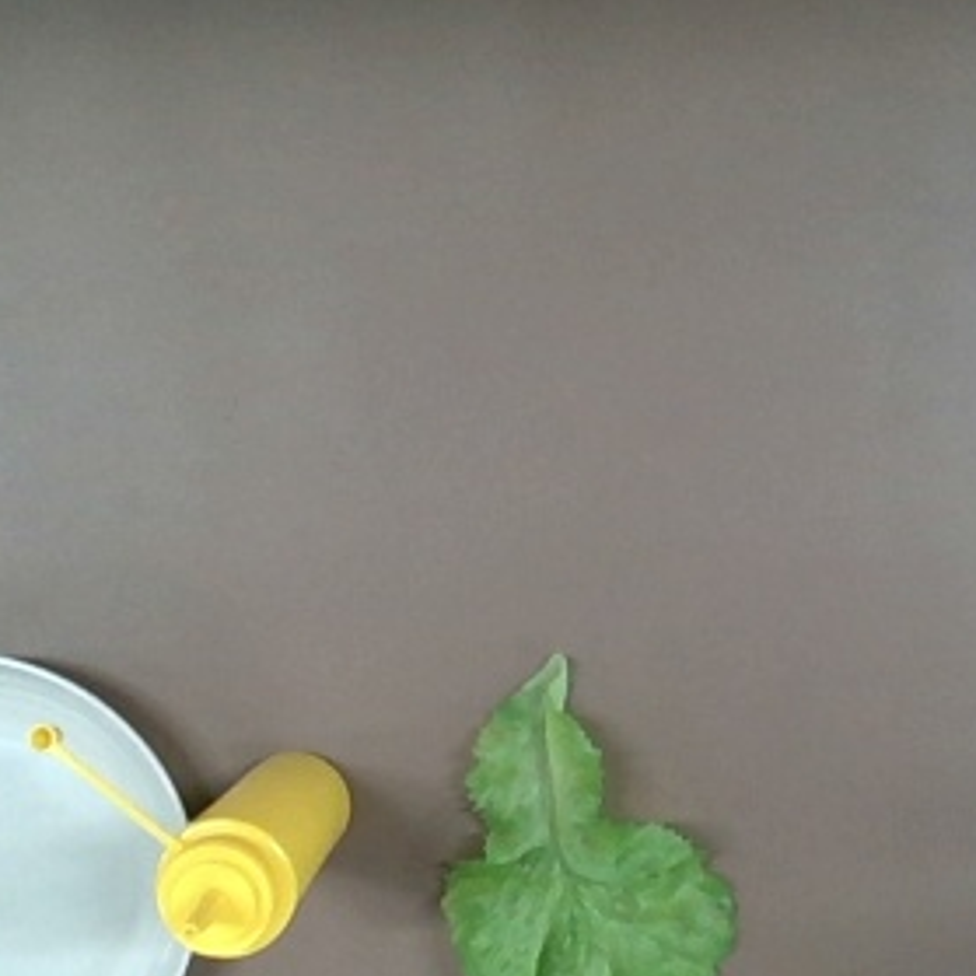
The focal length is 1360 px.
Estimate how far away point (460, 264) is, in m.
0.57
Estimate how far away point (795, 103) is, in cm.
55.9
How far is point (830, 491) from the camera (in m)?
0.57
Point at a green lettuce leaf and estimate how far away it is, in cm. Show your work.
Pixel: (596, 921)
Edge pixels: (458, 948), (631, 823)
Size in the image = sqrt((631 - 458)^2 + (948 - 823)^2) = 213 px
Physical size ≈ 9.0 cm
Distance = focal length * physical size / size in the image = 1360 * 9.0 / 213 = 57.5 cm
